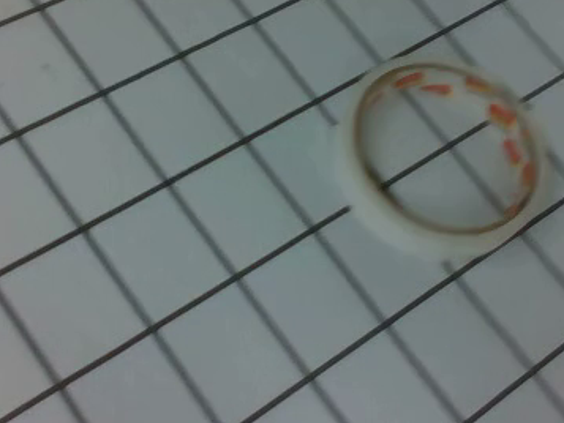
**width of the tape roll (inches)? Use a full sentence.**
The tape roll has a width of 3.6 inches.

